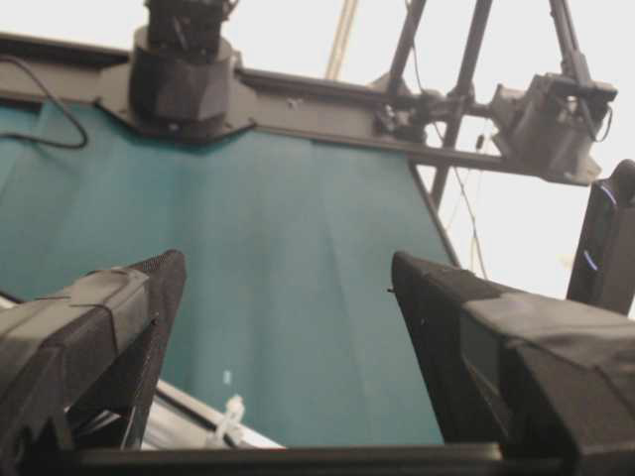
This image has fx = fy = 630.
### Does the rail near [190, 431] appear deeper in the image than the spot at pixel [238, 381]?
Options: No | Yes
No

### Along the viewing direction, how far away is the spot at pixel [544, 102]?
Options: 3.588 m | 2.240 m | 0.872 m | 1.398 m
0.872 m

### Along the viewing direction, how far away is the spot at pixel [260, 226]?
Options: 0.335 m | 2.594 m | 1.311 m | 0.662 m
0.662 m

### Tell me which of the spot at pixel [463, 42] and the spot at pixel [379, 376] sits nearer to the lens.
Options: the spot at pixel [463, 42] | the spot at pixel [379, 376]
the spot at pixel [379, 376]

### I need the actual distance from the spot at pixel [544, 102] to the rail near [190, 431], not the on-screen one.
Options: 0.221 m | 0.126 m | 0.388 m | 0.682 m
0.682 m

### How far off is the spot at pixel [246, 48] from whoever took this picture?
Options: 1.542 m | 0.609 m | 0.969 m
1.542 m

### How far does the spot at pixel [78, 124] lie from the point of view of this shot?
Options: 0.499 m | 0.731 m
0.731 m

### Please give distance of the spot at pixel [238, 381] from the spot at pixel [463, 42].
Options: 0.221 m | 0.367 m | 0.611 m | 1.015 m
0.611 m

